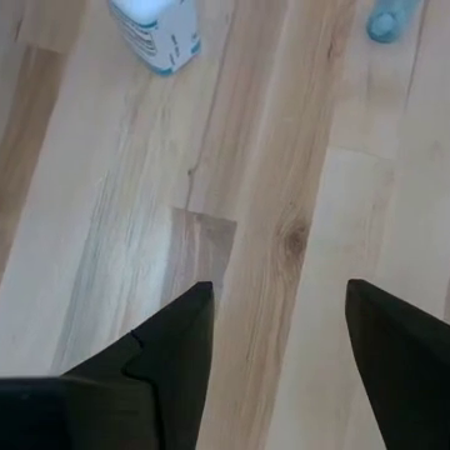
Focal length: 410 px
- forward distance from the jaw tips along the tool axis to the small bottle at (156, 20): 13.4 cm
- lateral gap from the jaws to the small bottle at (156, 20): 5.5 cm to the left
